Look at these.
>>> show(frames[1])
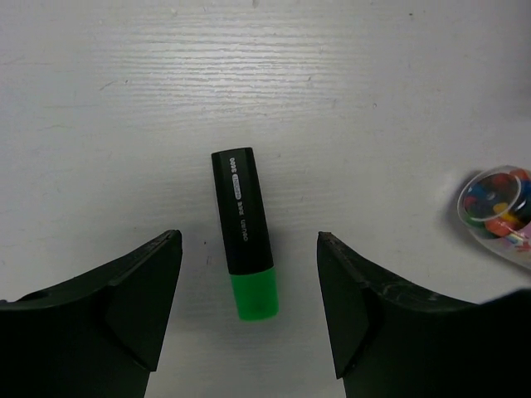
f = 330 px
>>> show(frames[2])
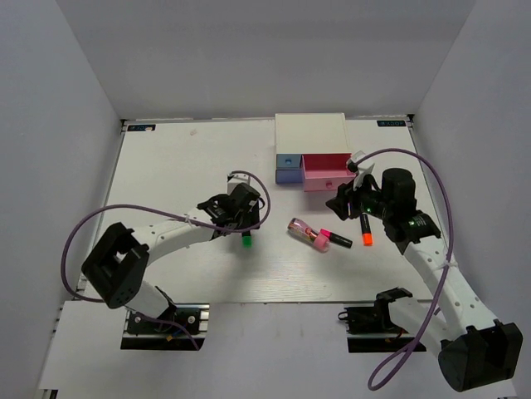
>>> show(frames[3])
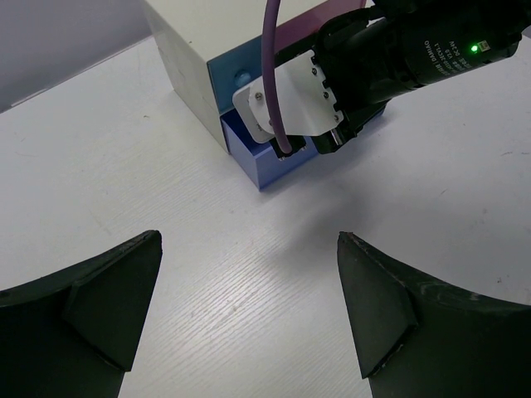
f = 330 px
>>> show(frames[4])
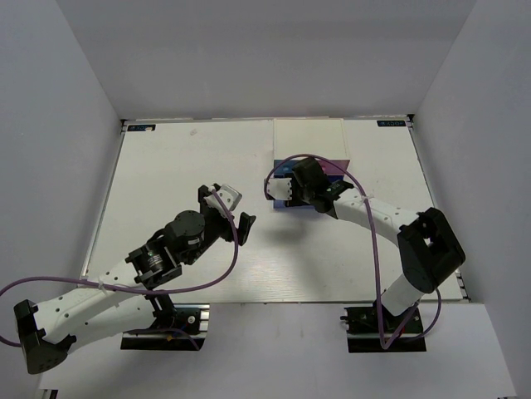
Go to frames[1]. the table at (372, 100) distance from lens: 8 in
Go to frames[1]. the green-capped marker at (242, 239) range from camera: 7 in
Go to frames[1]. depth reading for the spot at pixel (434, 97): 8 in
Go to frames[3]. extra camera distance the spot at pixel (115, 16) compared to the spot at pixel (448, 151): 5 in
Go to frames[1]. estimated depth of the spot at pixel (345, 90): 8 in
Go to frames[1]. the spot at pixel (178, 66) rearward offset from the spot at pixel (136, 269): 3 in
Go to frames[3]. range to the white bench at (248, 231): 16 in
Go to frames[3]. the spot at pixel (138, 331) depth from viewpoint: 5 in
